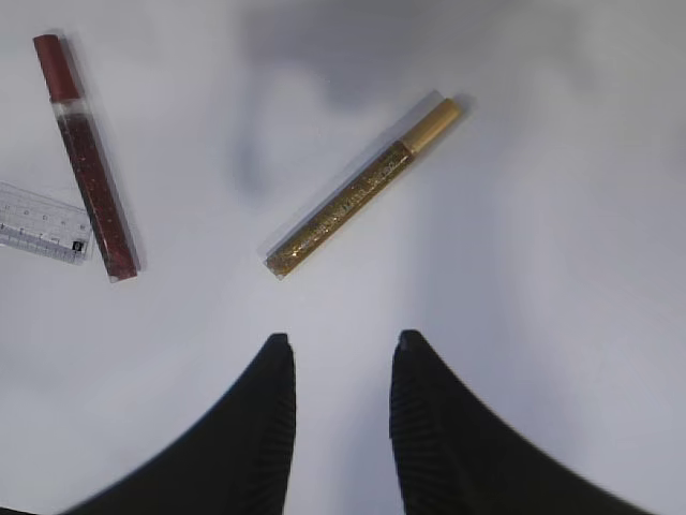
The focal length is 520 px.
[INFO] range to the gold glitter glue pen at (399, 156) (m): 0.272
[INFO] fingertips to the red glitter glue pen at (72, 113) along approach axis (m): 0.184
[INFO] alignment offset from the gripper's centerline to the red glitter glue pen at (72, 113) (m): left: 0.136 and up: 0.018
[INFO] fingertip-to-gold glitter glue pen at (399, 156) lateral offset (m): right: 0.034
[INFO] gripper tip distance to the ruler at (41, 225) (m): 0.243
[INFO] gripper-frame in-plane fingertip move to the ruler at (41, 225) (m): left: 0.162 and down: 0.042
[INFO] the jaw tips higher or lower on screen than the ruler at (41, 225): lower
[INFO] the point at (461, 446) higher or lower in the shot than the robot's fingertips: lower
